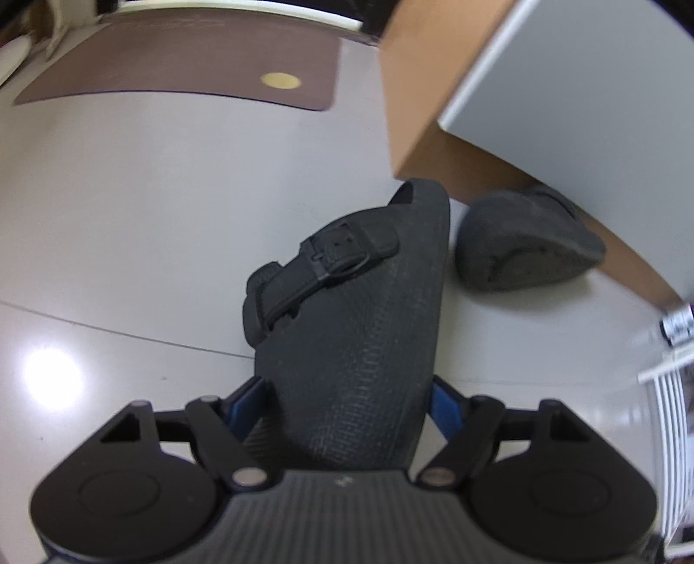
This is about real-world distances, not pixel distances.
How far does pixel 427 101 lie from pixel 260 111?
0.211 meters

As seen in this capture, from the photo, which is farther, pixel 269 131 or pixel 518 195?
pixel 269 131

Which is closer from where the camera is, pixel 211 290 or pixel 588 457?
pixel 588 457

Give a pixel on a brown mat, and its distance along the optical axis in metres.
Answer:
[181,65], 0.350 metres

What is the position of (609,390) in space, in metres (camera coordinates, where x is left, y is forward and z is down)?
(-0.425, 0.373, 0.134)

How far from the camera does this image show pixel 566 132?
24.4cm

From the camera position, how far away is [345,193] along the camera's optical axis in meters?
0.333

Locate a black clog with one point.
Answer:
(360, 312)

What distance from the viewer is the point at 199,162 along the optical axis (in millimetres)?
293

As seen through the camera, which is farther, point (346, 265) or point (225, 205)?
point (225, 205)

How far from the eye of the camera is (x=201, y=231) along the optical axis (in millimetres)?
265

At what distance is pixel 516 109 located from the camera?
237mm

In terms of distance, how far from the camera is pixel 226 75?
1.190 feet

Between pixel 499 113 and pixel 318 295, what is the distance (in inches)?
10.55

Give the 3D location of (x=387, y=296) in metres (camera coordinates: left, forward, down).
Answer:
(-0.018, 0.135, -0.004)

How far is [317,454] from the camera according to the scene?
11.7cm

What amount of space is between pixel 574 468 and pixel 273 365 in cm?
12.6

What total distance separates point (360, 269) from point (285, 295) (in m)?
0.038

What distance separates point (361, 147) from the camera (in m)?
0.373
